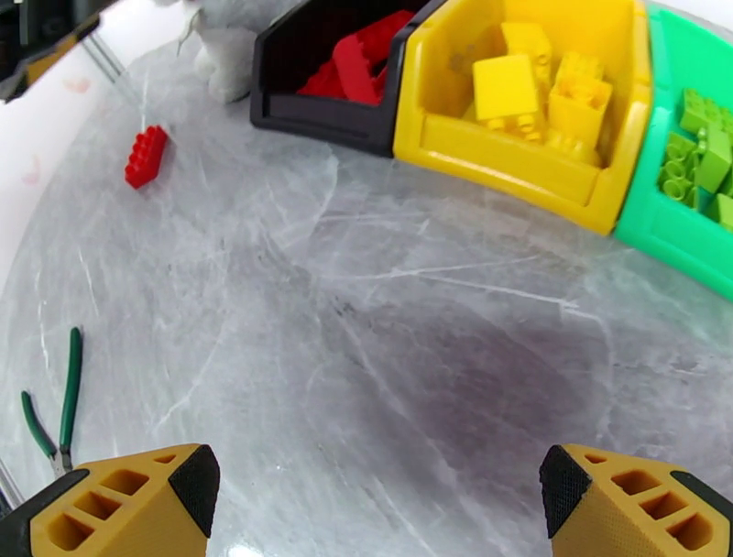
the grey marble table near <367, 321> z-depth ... 19.7 centimeters.
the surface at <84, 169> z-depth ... 38.8 centimeters.
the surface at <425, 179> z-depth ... 22.4 centimeters.
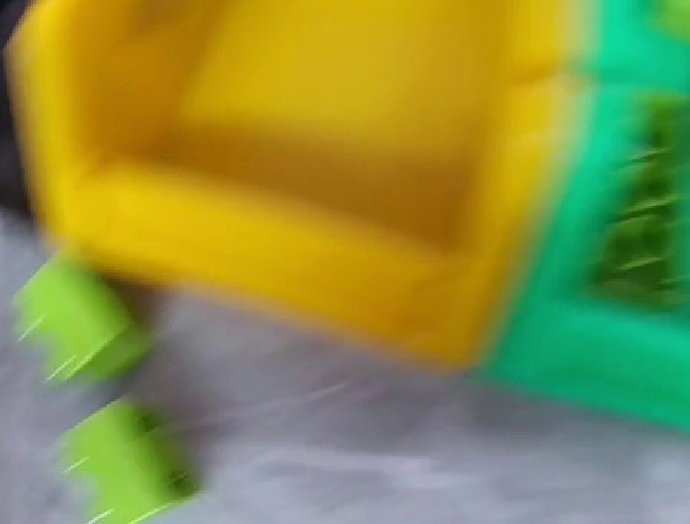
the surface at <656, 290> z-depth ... 15.5 centimeters.
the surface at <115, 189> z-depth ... 14.9 centimeters.
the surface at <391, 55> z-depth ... 20.0 centimeters.
